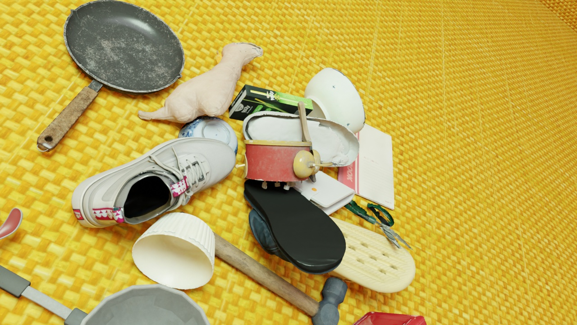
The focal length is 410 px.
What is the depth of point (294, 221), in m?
0.63
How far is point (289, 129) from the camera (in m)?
0.78
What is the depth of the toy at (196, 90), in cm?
78.5
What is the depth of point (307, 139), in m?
0.76
